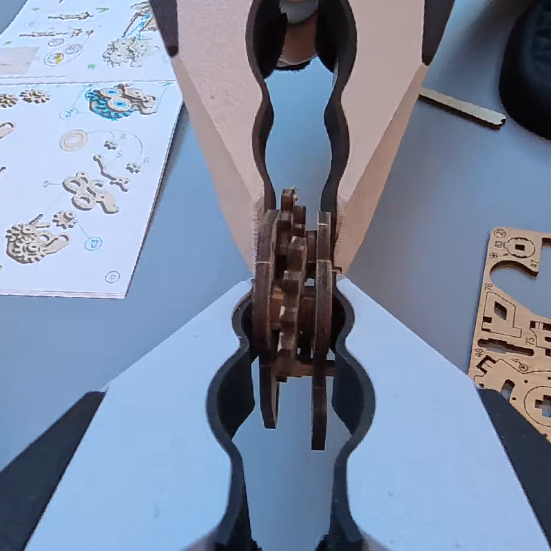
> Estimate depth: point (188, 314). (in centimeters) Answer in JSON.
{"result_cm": 23.2}
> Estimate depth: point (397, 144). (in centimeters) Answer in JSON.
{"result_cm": 15.6}
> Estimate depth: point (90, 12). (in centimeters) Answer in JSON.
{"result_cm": 39.6}
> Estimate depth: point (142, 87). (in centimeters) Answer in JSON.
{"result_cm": 33.0}
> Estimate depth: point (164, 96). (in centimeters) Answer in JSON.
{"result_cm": 32.0}
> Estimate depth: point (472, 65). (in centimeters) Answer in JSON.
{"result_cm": 31.3}
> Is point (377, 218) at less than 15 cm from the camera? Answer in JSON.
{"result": false}
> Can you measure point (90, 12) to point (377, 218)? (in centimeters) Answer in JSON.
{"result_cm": 26.6}
